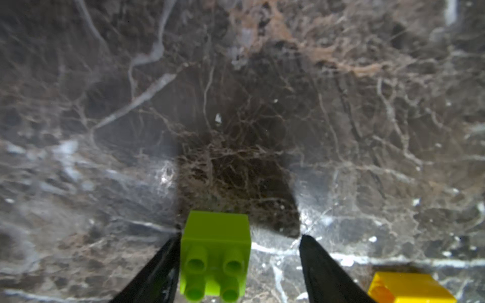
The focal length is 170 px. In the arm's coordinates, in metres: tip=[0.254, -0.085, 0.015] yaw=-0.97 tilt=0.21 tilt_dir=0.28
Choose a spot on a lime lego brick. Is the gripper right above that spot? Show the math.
Lime lego brick: at (215, 256)
Spot straight below the gripper: (238, 243)
Error right in the picture ~ -0.011 m
Error up in the picture ~ 0.009 m, ignoring height (the point only appears below the landing spot because of the viewpoint)
Picture right, in the arm's axes = (cos(yaw), sin(yaw)) = (cos(-0.97), sin(-0.97)) = (0.565, -0.825)
Picture up, in the arm's axes = (-sin(yaw), cos(yaw)) = (0.825, 0.565)
Move = error right * picture right + error up * picture up = -0.011 * (0.565, -0.825) + 0.009 * (0.825, 0.565) = (0.001, 0.014) m
New position = tip + move = (0.254, -0.085) + (0.001, 0.014) = (0.255, -0.071) m
Length of the move = sqrt(0.001**2 + 0.014**2) = 0.014 m
Lined up (within 0.02 m)? 0.014 < 0.02, so yes
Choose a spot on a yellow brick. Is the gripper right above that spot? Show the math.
Yellow brick: at (409, 288)
Spot straight below the gripper: (238, 243)
Error right in the picture ~ 0.104 m
Error up in the picture ~ -0.031 m
Picture right, in the arm's axes = (cos(yaw), sin(yaw)) = (cos(-0.97), sin(-0.97)) = (0.565, -0.825)
Picture up, in the arm's axes = (-sin(yaw), cos(yaw)) = (0.825, 0.565)
Move = error right * picture right + error up * picture up = 0.104 * (0.565, -0.825) + (-0.031) * (0.825, 0.565) = (0.033, -0.103) m
New position = tip + move = (0.254, -0.085) + (0.033, -0.103) = (0.287, -0.188) m
Length of the move = sqrt(0.033**2 + (-0.103)**2) = 0.108 m
Lined up (within 0.02 m)? 0.108 >= 0.02, so no
